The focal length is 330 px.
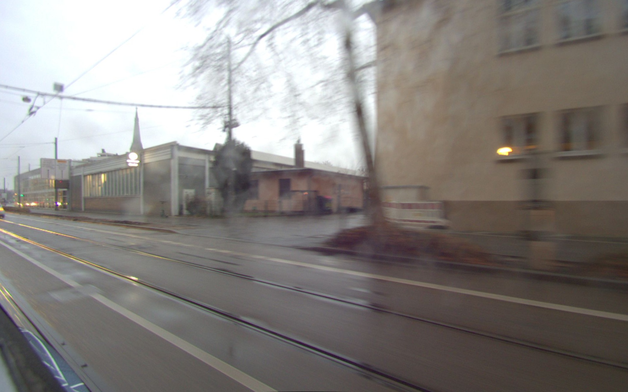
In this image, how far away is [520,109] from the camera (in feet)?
37.6

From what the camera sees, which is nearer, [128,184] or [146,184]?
[146,184]

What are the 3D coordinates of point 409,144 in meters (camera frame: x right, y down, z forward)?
(6.44, -3.10, 20.88)

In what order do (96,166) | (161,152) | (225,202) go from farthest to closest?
(96,166), (161,152), (225,202)

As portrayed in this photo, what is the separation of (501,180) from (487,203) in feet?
2.94

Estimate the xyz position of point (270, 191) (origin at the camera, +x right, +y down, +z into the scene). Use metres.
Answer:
(-3.06, -0.25, 26.08)

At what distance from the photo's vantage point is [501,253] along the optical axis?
7576 millimetres

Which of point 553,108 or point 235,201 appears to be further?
point 235,201

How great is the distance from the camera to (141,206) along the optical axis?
29.9 metres

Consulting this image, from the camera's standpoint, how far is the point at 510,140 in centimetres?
1184

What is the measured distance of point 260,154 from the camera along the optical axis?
40.3 meters

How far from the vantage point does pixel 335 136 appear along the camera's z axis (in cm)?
1255

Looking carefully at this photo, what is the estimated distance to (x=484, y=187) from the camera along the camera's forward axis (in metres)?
12.0

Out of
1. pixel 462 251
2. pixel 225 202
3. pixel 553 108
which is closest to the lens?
pixel 462 251

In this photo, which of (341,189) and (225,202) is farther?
(341,189)

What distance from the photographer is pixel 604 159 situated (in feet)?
34.1

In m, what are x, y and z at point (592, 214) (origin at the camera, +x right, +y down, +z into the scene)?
(9.14, 0.61, 10.51)

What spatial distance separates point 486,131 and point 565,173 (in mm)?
2820

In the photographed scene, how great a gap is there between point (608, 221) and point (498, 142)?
4.02 metres

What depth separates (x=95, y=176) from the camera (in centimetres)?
4640

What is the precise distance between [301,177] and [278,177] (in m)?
2.08

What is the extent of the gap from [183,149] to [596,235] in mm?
25900

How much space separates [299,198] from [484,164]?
14732 millimetres
